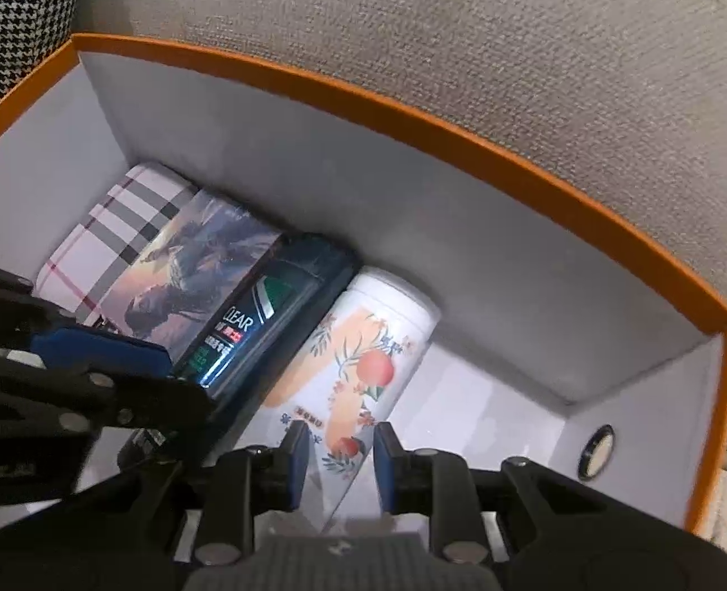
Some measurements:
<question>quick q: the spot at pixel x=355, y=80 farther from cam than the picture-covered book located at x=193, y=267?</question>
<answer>No</answer>
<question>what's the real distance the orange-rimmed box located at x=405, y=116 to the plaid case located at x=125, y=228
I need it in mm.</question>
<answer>About 167 millimetres</answer>
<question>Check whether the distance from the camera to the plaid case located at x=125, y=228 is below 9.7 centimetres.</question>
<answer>No</answer>
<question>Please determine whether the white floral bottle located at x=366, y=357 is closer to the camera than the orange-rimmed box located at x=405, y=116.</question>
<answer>No</answer>
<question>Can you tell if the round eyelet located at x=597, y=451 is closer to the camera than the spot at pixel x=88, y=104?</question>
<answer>Yes</answer>
